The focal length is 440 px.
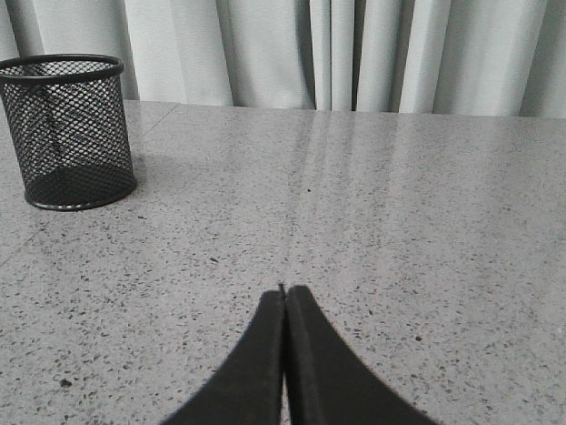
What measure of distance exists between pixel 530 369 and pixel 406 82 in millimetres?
444

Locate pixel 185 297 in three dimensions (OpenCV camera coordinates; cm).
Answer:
(-5.2, 4.5, 24.2)

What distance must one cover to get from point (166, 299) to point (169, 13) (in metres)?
0.44

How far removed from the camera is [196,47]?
57.5cm

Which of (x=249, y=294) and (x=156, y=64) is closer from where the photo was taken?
(x=249, y=294)

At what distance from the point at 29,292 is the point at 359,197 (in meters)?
0.23

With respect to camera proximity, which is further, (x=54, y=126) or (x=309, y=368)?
(x=54, y=126)

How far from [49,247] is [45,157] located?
66 mm

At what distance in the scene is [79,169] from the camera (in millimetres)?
316

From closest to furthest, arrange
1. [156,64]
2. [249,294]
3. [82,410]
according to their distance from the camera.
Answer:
[82,410] < [249,294] < [156,64]

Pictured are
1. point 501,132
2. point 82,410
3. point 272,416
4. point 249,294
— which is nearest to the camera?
point 272,416

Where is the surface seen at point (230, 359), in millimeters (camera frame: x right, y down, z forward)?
(-9, 26, 81)

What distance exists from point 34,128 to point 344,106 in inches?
15.49

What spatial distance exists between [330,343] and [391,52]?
21.39 inches

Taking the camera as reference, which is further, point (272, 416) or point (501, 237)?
point (501, 237)

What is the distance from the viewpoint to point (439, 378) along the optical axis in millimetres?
198

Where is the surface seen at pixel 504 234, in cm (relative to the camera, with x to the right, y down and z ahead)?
(15.3, 1.5, 30.7)

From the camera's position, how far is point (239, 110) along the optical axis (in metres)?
0.56

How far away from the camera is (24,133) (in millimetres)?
298

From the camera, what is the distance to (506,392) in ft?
0.63

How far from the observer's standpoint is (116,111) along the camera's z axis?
1.049 feet

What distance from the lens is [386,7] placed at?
531 millimetres

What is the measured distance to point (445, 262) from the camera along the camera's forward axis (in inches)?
10.85
